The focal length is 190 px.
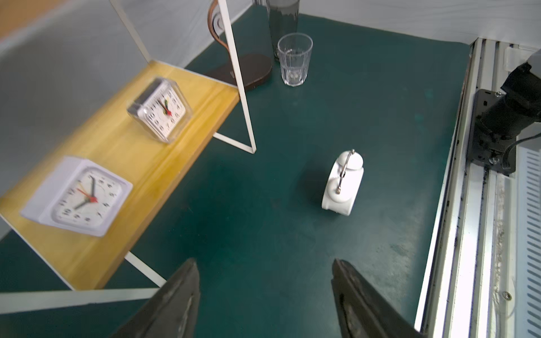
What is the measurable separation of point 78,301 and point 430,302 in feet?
1.43

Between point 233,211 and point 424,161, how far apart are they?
39.3cm

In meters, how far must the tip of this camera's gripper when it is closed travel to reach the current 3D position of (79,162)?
0.20

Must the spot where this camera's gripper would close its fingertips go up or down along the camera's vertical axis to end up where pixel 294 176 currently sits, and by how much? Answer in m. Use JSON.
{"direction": "up", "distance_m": 0.025}

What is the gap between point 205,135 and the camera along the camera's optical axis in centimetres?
24.4

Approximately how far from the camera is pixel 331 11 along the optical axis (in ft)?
2.11

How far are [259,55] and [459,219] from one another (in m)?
0.57

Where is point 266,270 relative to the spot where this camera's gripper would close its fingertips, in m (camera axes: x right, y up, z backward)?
(-0.002, -0.118, -0.224)

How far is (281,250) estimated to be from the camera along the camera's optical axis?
0.33 meters

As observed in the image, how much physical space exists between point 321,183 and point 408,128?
23.2 cm

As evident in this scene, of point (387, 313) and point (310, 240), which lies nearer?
point (387, 313)

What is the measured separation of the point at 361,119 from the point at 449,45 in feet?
1.19

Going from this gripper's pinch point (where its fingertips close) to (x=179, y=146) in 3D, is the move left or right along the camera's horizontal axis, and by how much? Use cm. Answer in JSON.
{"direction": "left", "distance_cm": 11.1}

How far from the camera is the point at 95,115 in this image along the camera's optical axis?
26.9 cm

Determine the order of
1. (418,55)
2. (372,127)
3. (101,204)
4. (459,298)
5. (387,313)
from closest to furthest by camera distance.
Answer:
(387,313) < (101,204) < (459,298) < (372,127) < (418,55)

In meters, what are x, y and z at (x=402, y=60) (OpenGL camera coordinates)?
(0.369, 0.264, -0.517)

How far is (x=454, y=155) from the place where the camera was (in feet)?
1.27

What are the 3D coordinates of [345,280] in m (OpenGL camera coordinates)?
(0.034, -0.047, -0.082)

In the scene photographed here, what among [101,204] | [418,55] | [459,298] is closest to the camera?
[101,204]

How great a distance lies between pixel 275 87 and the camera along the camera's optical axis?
1.689 feet

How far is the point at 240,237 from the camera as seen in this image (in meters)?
0.35

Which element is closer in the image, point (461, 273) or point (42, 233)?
point (42, 233)

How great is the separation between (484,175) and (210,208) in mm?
528

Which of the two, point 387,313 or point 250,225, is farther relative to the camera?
point 250,225

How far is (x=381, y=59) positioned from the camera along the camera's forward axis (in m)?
0.53

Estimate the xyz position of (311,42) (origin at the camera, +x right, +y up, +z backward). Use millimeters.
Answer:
(104, 269, -450)

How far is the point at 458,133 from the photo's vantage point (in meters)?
0.41
